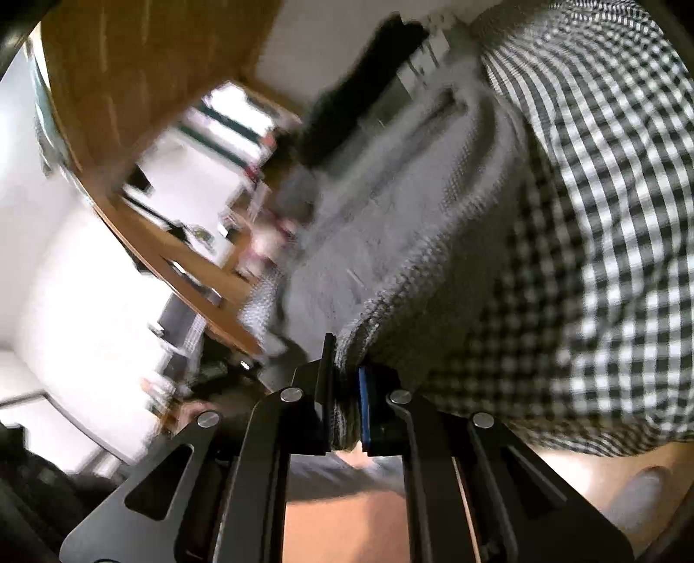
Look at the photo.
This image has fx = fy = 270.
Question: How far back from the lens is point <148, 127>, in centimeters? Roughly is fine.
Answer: 76 cm, roughly.

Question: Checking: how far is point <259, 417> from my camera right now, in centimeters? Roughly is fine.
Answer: About 7 cm from the camera.

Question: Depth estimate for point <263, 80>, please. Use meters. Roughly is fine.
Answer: The camera is 1.23 m from point <263, 80>.

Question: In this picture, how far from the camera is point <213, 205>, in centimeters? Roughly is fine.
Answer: It's 220 cm away.

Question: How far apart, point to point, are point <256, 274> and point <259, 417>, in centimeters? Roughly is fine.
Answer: ~98 cm

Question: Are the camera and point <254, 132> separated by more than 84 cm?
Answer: yes

